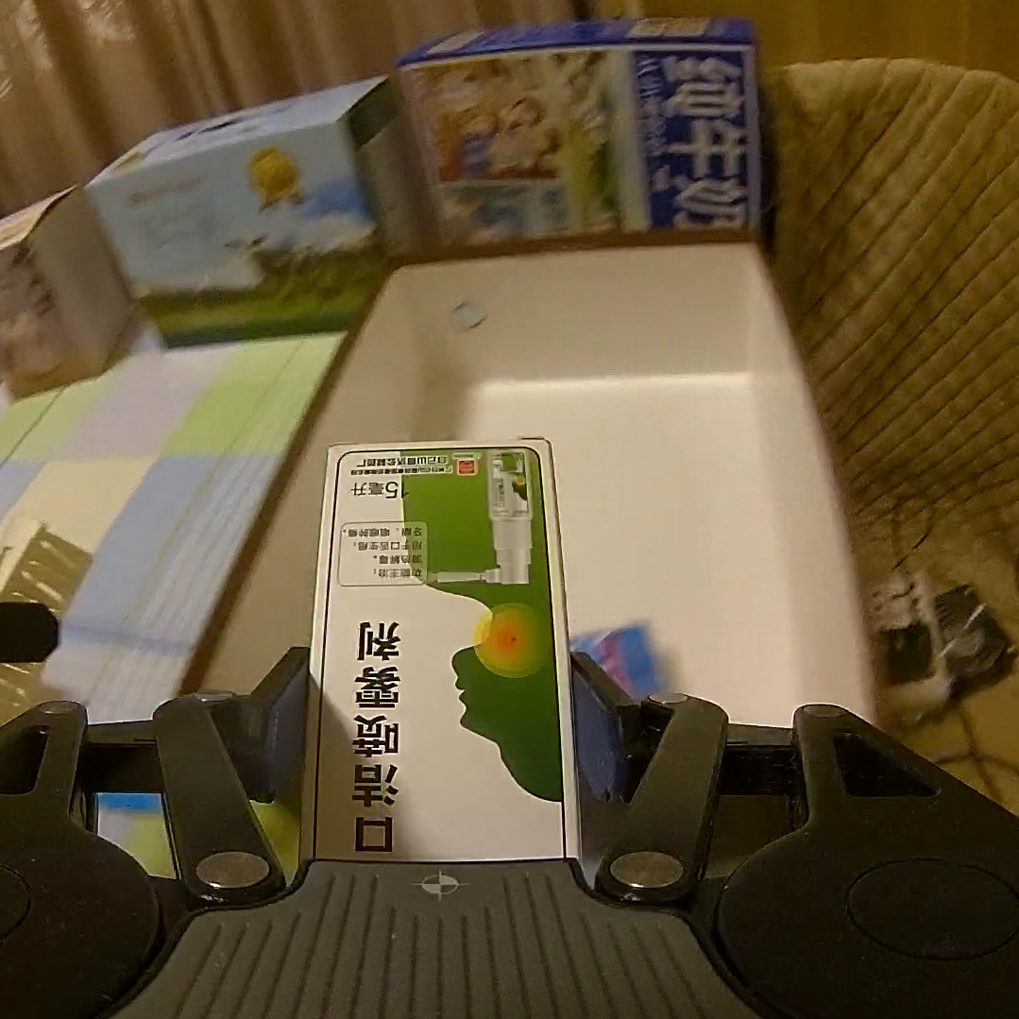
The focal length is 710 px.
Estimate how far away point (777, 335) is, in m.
0.350
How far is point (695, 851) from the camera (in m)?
0.060
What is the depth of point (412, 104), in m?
0.516
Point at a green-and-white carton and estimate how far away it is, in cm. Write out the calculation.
Pixel: (437, 740)
Endpoints: (310, 657), (567, 648)
Span in pixels = √((567 - 310)² + (657 - 648)²) = 257 px
Real span ≈ 4.8 cm
Distance from the camera = focal length × real span / span in pixels = 710 × 4.8 / 257 = 13.3 cm
